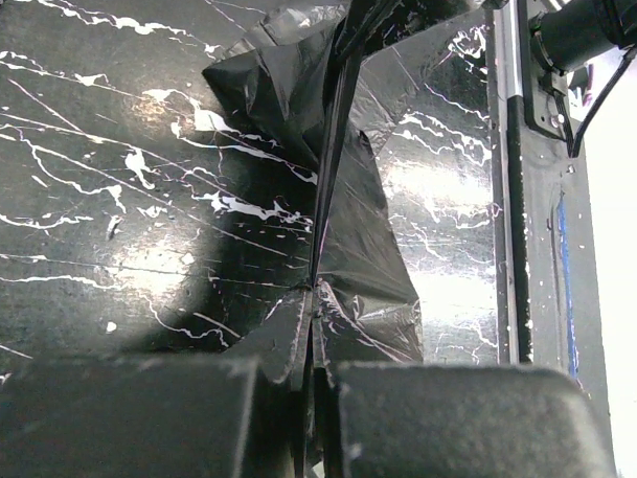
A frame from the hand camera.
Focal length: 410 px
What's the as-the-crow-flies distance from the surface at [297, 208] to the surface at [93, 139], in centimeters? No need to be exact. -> Best guess: 12cm.
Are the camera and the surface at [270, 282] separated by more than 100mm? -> yes
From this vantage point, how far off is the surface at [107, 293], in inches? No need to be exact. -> 8in from the camera.
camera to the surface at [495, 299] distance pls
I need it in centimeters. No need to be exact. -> It's 34cm away.
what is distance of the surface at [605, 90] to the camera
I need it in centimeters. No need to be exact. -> About 39cm.
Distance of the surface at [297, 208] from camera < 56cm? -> yes
